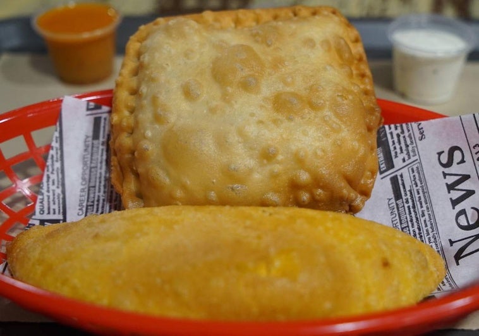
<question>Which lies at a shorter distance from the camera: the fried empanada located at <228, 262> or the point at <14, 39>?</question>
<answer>the fried empanada located at <228, 262></answer>
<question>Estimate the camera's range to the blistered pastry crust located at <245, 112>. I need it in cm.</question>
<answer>32.7 centimetres</answer>
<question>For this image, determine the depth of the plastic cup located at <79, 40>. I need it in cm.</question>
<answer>49.1 centimetres</answer>
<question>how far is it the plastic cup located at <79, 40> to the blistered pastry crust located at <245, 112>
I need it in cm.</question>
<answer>20.0 centimetres</answer>
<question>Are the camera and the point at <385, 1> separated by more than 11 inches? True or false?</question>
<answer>true</answer>
